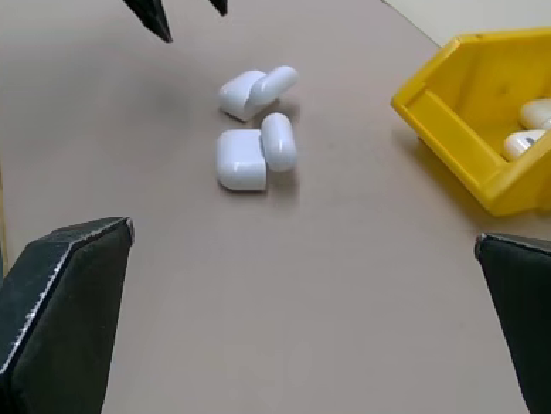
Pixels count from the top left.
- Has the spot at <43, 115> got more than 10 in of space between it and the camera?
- yes
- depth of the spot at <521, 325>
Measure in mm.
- 88 mm
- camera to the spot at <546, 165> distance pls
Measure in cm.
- 31.4 cm
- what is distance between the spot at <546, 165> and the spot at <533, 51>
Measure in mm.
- 126 mm
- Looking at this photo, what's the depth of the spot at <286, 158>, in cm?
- 33.7 cm
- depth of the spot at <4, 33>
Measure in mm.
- 470 mm
